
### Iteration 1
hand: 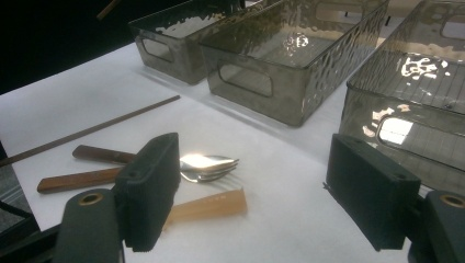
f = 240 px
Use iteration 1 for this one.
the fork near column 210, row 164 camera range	25 cm
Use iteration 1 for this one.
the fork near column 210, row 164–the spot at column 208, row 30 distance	21 cm

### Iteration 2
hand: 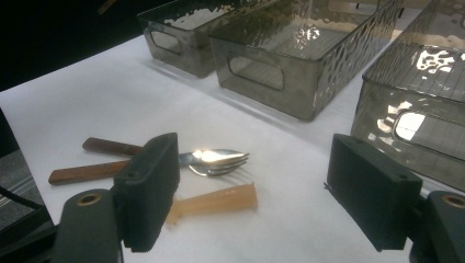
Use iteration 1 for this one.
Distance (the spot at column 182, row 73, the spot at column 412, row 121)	30 cm
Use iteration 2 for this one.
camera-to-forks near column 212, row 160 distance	25 cm
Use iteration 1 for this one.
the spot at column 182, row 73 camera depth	37 cm
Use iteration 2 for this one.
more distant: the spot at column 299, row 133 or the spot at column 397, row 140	The spot at column 299, row 133
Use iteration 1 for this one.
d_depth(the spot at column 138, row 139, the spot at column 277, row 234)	11 cm
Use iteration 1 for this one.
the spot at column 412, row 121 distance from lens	18 cm
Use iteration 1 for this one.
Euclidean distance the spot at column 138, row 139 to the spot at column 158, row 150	23 cm
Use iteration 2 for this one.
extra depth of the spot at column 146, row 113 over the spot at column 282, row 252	15 cm
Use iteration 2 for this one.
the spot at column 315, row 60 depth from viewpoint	22 cm
